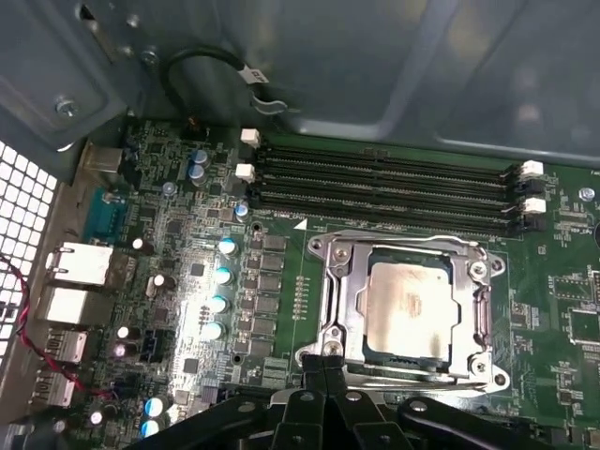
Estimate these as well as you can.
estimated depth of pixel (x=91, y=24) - 0.127 m.
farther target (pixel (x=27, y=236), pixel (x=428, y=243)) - Pixel (x=428, y=243).
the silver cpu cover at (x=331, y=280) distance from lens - 0.185 m.
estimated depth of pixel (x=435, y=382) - 0.175 m.
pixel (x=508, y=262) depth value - 0.193 m.
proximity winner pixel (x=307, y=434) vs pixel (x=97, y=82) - Pixel (x=307, y=434).
